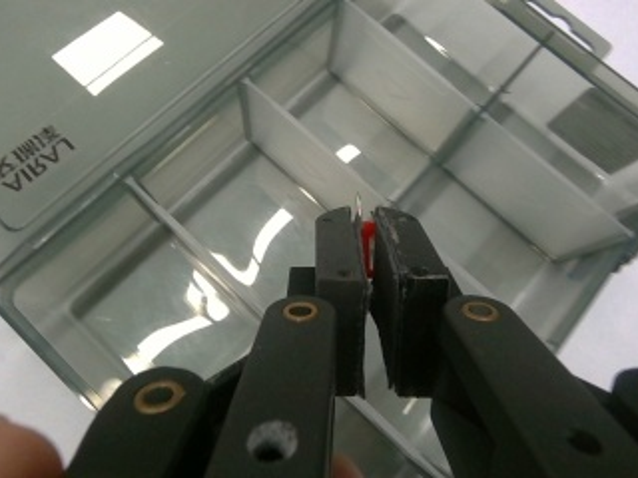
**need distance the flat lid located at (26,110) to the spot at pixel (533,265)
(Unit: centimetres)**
It's about 21.5 cm.

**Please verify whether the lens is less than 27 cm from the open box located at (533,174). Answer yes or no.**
yes

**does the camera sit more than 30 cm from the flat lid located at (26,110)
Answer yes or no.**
no

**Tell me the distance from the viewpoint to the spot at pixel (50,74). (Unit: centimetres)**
17.7 cm.

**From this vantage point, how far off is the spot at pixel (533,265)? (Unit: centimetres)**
I'd say 17.7 cm.

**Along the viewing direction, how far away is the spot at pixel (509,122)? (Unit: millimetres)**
It's roughly 193 mm from the lens.

